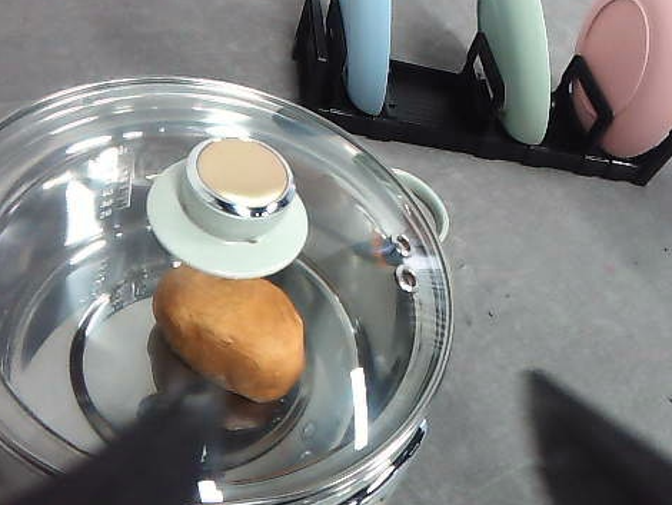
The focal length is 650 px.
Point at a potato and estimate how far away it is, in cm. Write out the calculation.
Location: (235, 331)
Edge pixels: (161, 283), (303, 368)
Size in the image = √((303 − 161)² + (368 − 283)²) = 165 px
True size ≈ 8.9 cm
Depth = focal length × true size / size in the image = 650 × 8.9 / 165 = 35.1 cm
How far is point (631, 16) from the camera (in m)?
0.644
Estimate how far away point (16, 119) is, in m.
0.316
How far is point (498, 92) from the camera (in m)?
0.664
